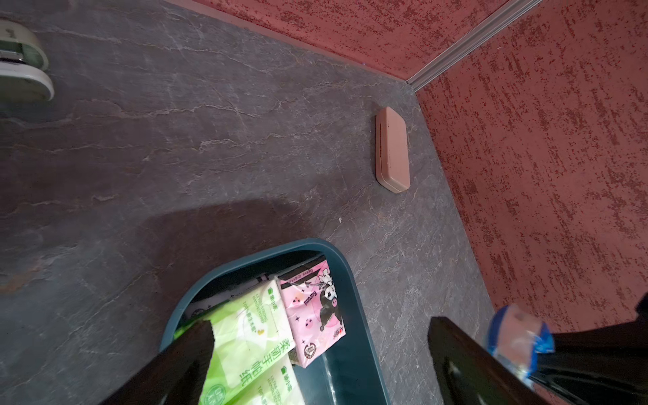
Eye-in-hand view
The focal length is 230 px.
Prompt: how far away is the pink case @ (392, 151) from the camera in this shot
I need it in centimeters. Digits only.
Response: 42.6

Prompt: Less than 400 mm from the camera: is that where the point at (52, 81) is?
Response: Yes

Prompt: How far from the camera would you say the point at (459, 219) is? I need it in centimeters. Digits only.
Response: 61.8

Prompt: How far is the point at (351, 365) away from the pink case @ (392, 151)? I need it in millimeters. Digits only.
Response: 327

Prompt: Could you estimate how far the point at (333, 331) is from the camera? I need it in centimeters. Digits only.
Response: 20.6

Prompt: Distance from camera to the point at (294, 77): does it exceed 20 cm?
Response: Yes

